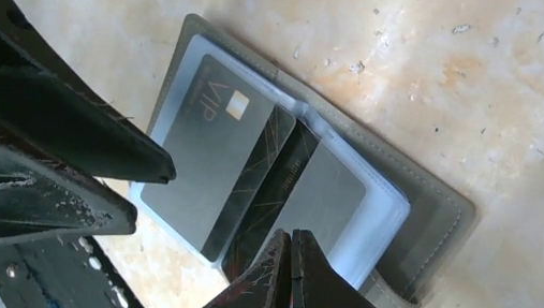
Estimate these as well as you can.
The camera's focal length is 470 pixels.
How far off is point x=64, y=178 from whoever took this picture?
15.6 cm

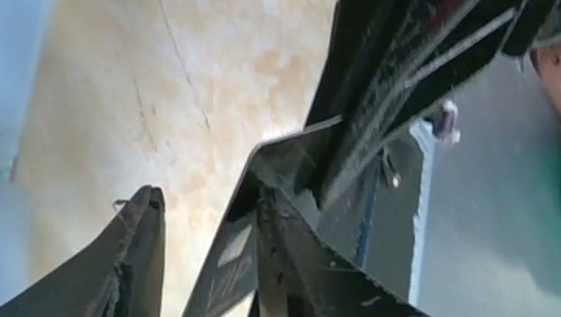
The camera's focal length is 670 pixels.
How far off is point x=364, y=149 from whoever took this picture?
18.3 cm

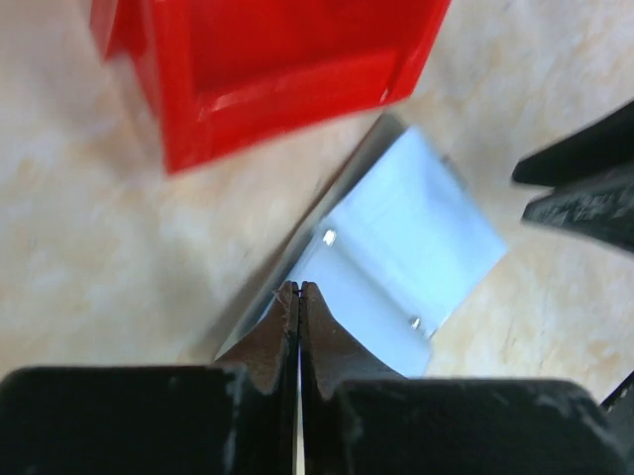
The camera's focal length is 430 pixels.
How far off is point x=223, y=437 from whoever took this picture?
3.3 cm

